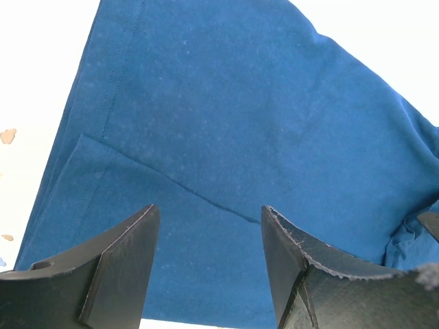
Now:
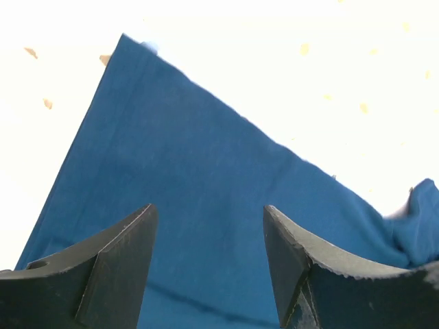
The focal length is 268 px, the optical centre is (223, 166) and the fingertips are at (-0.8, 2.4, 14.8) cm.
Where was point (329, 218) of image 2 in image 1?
[376, 125]
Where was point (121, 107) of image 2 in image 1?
out of view
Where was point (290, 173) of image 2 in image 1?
[335, 69]
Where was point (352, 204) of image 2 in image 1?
[399, 111]
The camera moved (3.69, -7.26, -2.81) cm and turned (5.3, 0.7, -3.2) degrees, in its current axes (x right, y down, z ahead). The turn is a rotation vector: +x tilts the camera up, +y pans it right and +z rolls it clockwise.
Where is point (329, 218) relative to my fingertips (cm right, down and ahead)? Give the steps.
In image 1: (376, 125)
Lens distortion: small
With the camera's turn undone = (376, 125) rotated by (-5.3, -0.7, 3.2) degrees = (372, 159)
Parallax in y = 159 − 218 = -59 px
Pixels from centre = 159 − 166 = -7 px
Depth = (focal length × move down − pixels from centre × move ahead) / parallax = (268 × (-7.26) − (-7) × (-2.81)) / (-59) = (-1945.68 − 19.67) / (-59) = -1965.35 / (-59) = 33.3 cm
Right of the camera = (x − centre x) × depth / focal length = (329 − 223) × 33.3 / 268 = 13.2 cm
Down from the camera = (y − centre y) × depth / focal length = (218 − 166) × 33.3 / 268 = 6.5 cm
Offset = (right, down, depth) − fingertips = (13.2, 6.5, 33.3) − (-0.8, 2.4, 14.8) = (14.0, 4.1, 18.5) cm
Between the fingers? no
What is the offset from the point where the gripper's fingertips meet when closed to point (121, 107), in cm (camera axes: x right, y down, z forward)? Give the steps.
In image 1: out of view, so can't triangulate
Estimated depth ≈ 22.7 cm
Right of the camera ≈ -8.8 cm
Down from the camera ≈ -5.1 cm
Offset = (right, down, depth) − fingertips = (-8.8, -5.1, 22.7) − (-0.8, 2.4, 14.8) = (-8.0, -7.5, 7.9) cm
Between the fingers? no
